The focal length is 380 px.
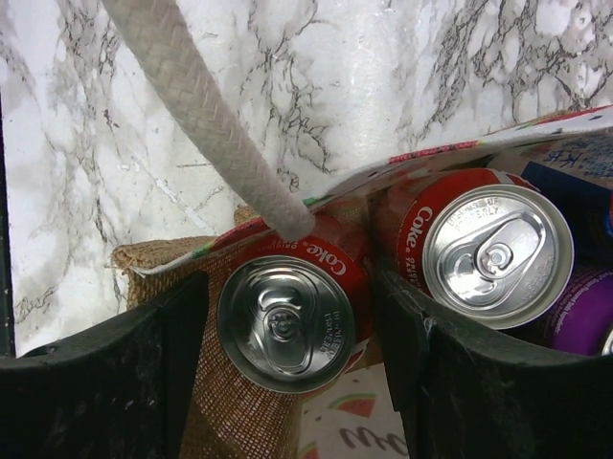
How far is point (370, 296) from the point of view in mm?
139

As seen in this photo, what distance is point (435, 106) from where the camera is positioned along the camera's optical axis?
241mm

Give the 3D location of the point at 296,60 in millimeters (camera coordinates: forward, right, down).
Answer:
(241, -8, -110)

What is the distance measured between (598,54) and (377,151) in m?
0.148

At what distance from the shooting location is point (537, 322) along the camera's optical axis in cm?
14.8

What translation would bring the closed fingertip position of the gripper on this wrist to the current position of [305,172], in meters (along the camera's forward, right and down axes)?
(0.101, 0.005, -0.057)

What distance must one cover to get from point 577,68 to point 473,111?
0.068 m

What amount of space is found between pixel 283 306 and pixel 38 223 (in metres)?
0.228

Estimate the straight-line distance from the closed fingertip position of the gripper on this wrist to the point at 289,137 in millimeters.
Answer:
127

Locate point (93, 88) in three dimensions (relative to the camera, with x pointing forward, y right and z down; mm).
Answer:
(250, -144, -96)

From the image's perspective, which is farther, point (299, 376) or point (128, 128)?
point (128, 128)

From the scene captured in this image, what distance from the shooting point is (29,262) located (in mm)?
267

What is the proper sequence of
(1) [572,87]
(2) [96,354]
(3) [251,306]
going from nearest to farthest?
(2) [96,354] < (3) [251,306] < (1) [572,87]

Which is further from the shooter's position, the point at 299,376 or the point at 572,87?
the point at 572,87

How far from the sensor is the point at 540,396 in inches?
1.97

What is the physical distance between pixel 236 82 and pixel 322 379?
0.194 m

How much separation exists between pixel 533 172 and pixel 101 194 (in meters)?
0.259

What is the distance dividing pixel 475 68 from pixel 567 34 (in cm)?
5.9

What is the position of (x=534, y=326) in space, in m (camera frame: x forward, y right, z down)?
(0.148, 0.090, 0.038)

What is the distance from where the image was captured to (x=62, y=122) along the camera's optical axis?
253mm

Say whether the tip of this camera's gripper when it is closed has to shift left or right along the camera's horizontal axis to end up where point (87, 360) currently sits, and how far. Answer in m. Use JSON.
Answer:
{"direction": "left", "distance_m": 0.032}

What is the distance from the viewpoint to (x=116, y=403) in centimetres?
7.5

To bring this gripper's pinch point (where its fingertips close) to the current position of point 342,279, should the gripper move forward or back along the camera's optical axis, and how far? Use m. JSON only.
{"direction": "back", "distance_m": 0.021}

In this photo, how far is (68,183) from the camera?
259 millimetres

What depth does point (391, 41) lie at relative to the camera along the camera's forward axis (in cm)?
23.7

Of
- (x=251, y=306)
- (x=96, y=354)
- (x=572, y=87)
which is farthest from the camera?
(x=572, y=87)

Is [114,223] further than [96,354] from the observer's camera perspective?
Yes
